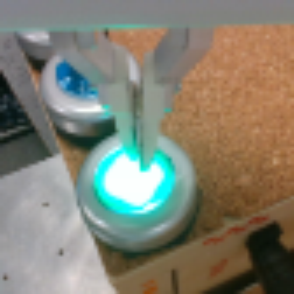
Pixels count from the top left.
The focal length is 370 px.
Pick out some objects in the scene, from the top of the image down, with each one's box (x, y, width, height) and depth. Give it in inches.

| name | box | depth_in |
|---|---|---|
| wooden board | [60, 24, 234, 252] | 10.3 |
| round silver push light | [18, 32, 34, 31] | 10.3 |
| round silver push light | [38, 56, 102, 80] | 8.8 |
| round silver push light | [77, 136, 123, 116] | 7.5 |
| perforated metal plate | [0, 154, 116, 140] | 26.2 |

